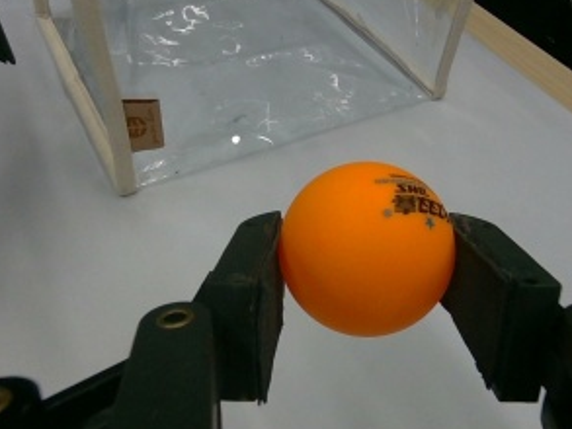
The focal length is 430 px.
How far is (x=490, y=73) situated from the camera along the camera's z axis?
36.4 cm

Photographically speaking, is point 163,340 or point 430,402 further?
point 430,402

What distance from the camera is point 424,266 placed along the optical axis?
2.77 inches

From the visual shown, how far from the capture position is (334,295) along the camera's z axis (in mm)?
72

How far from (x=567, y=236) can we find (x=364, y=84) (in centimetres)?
18.7

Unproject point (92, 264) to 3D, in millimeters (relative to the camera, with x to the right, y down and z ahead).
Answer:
(-99, 26, 228)

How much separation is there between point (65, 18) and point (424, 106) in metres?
0.29

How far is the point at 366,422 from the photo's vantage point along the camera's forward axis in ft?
0.61

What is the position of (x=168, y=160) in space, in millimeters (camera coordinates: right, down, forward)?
(-73, -34, 275)

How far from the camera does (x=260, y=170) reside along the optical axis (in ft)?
0.90

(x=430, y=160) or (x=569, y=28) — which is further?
(x=569, y=28)

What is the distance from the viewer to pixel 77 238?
237 millimetres

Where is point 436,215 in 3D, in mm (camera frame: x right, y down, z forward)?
(26, 0, 72)

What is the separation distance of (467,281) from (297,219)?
0.03 metres

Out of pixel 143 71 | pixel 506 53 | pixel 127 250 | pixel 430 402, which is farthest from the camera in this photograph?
pixel 506 53

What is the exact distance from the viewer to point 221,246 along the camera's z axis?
239 mm

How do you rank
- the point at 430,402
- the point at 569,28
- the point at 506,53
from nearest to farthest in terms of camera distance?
the point at 430,402 < the point at 506,53 < the point at 569,28

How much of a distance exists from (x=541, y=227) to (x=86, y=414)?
0.28 meters

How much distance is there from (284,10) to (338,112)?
0.15m

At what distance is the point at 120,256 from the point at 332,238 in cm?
18.7

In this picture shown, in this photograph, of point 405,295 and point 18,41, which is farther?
point 18,41

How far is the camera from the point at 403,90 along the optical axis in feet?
1.11

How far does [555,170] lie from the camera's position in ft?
0.95
